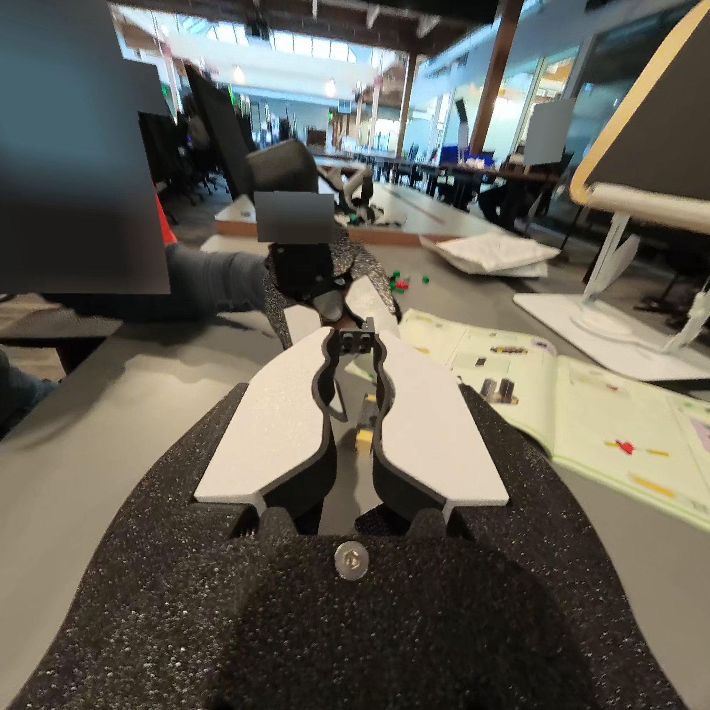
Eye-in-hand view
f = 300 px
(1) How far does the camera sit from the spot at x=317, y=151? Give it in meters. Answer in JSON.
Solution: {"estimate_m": 4.061}
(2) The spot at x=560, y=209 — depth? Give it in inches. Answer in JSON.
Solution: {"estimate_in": 191.6}
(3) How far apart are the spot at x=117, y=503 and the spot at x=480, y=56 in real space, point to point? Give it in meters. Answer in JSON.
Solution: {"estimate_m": 7.365}
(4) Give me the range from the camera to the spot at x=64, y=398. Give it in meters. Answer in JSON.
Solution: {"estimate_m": 0.238}
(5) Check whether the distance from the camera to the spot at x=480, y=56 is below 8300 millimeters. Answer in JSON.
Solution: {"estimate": true}
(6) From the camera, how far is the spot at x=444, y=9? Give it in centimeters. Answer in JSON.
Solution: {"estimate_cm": 390.1}
